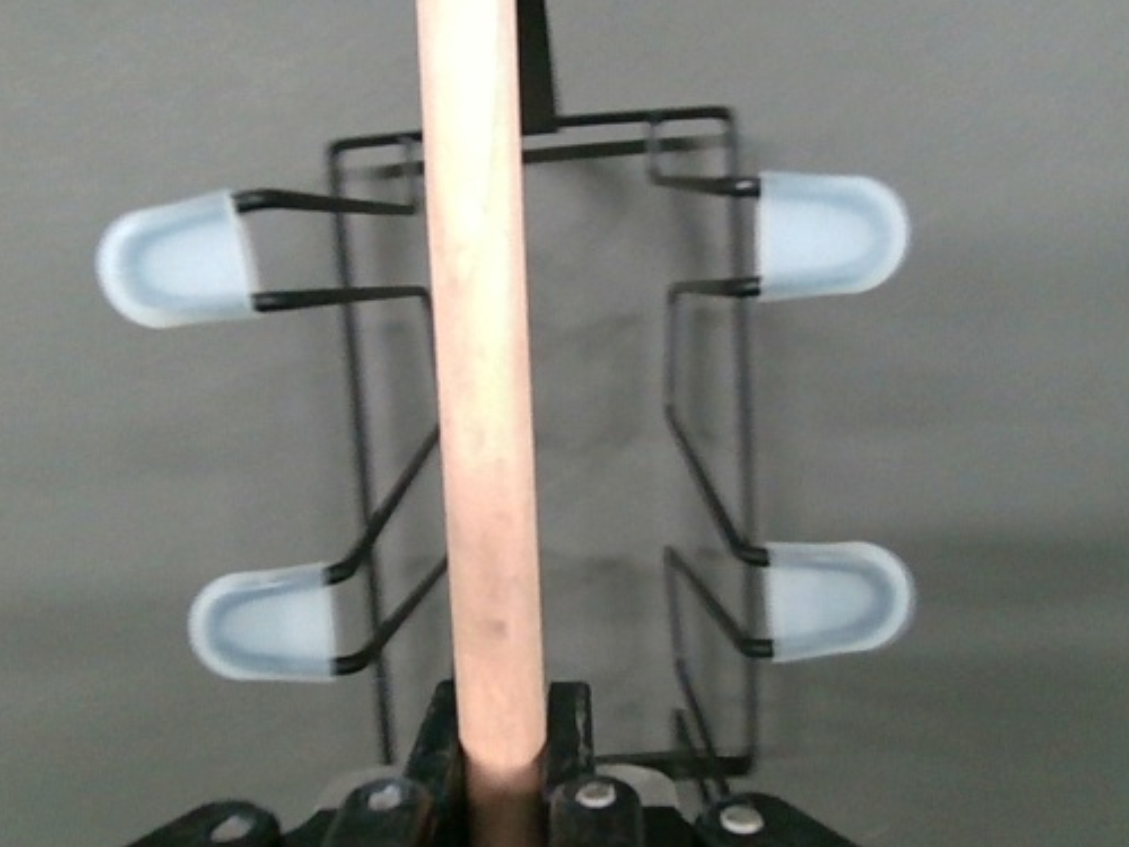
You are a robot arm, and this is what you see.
Tell me the distance between the camera and the pale blue-tipped peg near column 829, row 229.
A) 8.0 inches
B) 5.5 inches

B

Hey, how wide's the pale blue-tipped peg near column 829, row 229?
A) 0.9 inches
B) 0.5 inches

A

